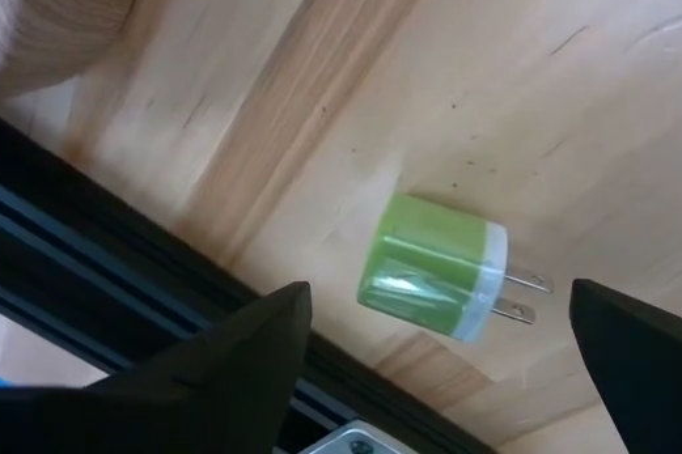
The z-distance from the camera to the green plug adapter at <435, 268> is 10.5 centimetres.
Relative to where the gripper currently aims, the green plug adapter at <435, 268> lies 0.2 centimetres left and 0.8 centimetres up.
